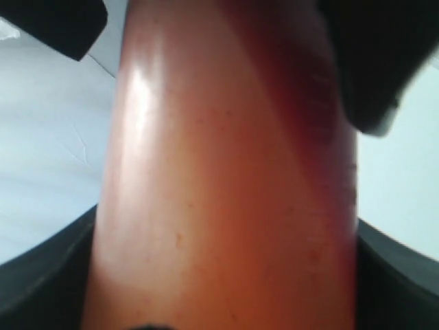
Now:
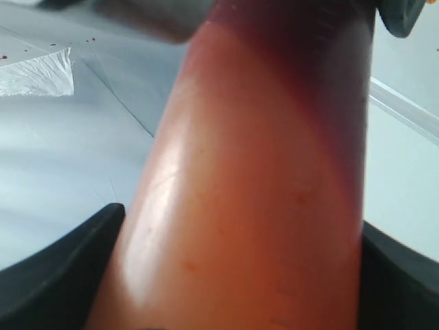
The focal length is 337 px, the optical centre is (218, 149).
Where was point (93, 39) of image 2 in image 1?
out of view
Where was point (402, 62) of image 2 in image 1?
out of view
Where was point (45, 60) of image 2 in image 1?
out of view
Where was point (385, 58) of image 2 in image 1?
out of view
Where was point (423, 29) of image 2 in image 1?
out of view
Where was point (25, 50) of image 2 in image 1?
out of view
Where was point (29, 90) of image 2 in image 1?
out of view
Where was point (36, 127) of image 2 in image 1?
out of view
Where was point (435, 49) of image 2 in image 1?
out of view
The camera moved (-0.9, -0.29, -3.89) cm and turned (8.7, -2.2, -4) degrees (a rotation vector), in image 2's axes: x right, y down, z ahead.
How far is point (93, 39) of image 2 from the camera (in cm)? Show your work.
Same point in image 1: out of view, so can't triangulate
Estimated depth ~ 107.5 cm
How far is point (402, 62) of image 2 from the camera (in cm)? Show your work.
Same point in image 1: out of view, so can't triangulate
Estimated depth ~ 30.1 cm
